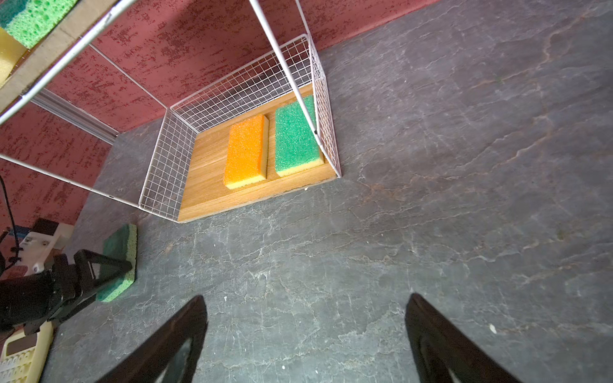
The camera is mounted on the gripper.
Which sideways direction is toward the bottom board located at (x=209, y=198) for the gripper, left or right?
left
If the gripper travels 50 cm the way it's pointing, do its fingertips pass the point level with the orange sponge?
yes
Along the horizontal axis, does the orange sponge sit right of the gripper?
no
